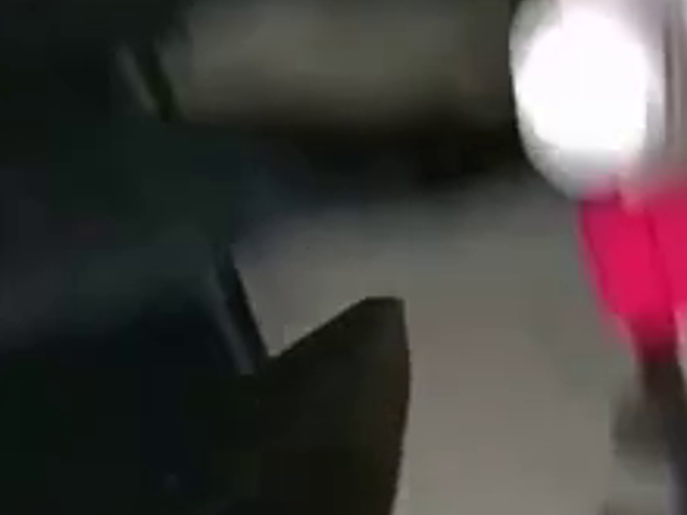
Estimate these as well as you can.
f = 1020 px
The spot at pixel column 276, row 344 is farther from the camera than the spot at pixel column 295, row 457 by 1943 mm.
The camera is separated from the spot at pixel column 663, row 76 by 267 mm.
The spot at pixel column 373, row 504 has a depth from the camera of 97 mm.
The distance of the spot at pixel column 295, row 457 from the spot at pixel column 341, row 472 is about 11 mm.
The image puts the spot at pixel column 363, row 485 at a depth of 94 mm.
